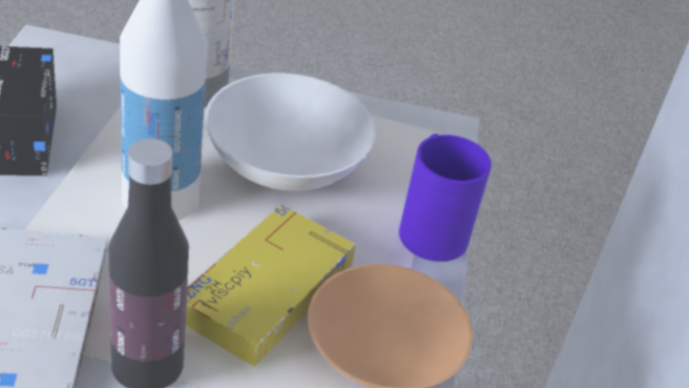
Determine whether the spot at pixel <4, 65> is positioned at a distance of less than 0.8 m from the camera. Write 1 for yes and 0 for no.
0

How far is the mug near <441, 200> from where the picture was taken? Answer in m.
It's about 0.940 m away.

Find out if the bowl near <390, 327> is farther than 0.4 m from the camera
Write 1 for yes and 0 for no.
1

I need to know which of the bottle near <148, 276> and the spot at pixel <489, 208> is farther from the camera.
The spot at pixel <489, 208> is the more distant one.

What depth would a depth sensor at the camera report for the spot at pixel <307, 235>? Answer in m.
Its depth is about 0.954 m.

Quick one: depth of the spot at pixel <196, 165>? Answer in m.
0.964 m or so.

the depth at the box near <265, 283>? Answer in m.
Roughly 0.899 m.

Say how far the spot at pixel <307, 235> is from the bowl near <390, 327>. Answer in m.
The distance is about 0.121 m.

